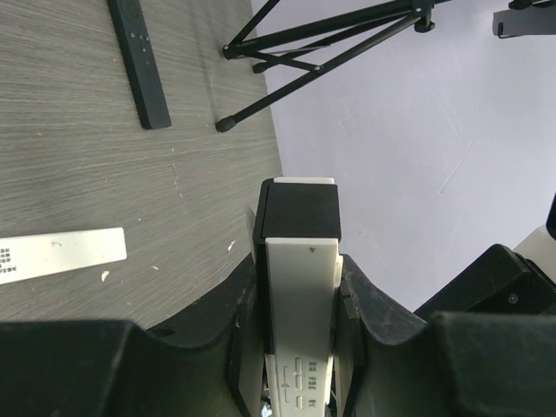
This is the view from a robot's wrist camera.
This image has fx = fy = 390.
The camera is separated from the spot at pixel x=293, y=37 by fifty-six centimetres.
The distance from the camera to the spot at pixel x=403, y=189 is seventy-seven centimetres.
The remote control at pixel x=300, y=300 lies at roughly eleven centimetres from the camera.
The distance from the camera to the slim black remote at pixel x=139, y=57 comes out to forty centimetres.
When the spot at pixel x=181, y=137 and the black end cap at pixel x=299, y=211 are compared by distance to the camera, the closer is the black end cap at pixel x=299, y=211.
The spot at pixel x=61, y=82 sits thirty-two centimetres from the camera.
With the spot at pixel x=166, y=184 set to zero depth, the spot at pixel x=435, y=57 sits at twenty-eight centimetres.
